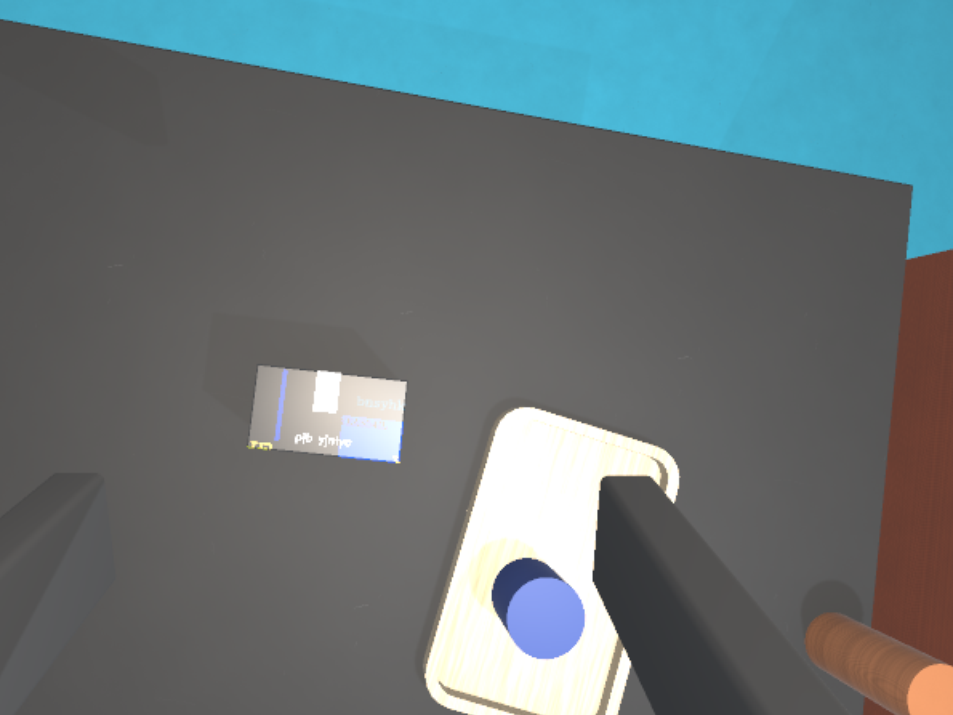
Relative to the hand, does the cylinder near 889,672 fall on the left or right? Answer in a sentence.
With the gripper as reference, the cylinder near 889,672 sits to the right.
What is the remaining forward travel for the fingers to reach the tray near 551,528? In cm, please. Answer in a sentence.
The forward offset of the tray near 551,528 from the gripper's fingertips along the tool axis is 24.6 cm.
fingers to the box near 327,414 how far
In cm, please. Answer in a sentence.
From the fingertips, the distance to the box near 327,414 comes to 20.7 cm.
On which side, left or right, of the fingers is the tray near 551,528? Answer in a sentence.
Relative to the gripper, the tray near 551,528 is on the right.
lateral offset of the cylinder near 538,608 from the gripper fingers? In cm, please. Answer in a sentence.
The left/right displacement of the cylinder near 538,608 relative to the tool tip is 8.2 cm right.
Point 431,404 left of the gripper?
Nope
